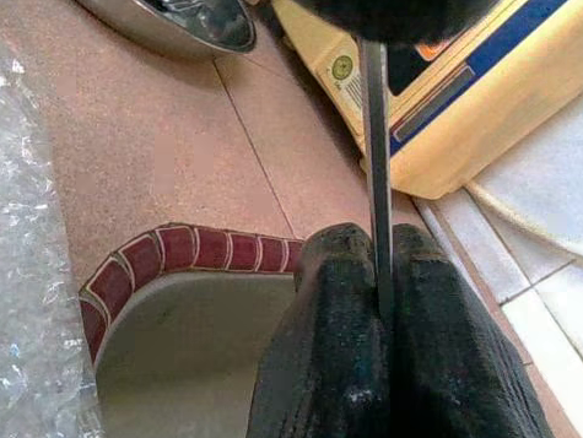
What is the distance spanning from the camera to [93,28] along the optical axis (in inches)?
10.55

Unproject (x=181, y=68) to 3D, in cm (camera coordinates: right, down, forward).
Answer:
(-6.7, -9.3, 30.7)

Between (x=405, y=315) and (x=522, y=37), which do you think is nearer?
(x=405, y=315)

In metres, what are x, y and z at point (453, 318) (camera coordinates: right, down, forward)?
(0.021, 0.013, 0.062)

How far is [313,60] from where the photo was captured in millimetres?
407

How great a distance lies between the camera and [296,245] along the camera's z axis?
27.2 cm

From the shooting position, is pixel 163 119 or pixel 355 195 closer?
pixel 163 119

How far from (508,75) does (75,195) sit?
0.271 metres

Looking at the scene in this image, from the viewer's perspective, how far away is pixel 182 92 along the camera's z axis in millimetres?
290

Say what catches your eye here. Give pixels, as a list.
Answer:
- metal spoon (371, 147)

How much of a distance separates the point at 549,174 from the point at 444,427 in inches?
17.57

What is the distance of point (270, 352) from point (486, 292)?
0.423 meters

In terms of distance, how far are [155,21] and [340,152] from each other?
7.32 inches

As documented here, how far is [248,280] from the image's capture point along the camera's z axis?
0.248 m

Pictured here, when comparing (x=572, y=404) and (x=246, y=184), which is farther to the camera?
(x=572, y=404)

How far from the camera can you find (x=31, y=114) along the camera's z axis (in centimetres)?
14.0

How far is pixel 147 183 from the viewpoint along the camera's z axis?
22.0 centimetres

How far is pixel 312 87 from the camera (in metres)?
0.449
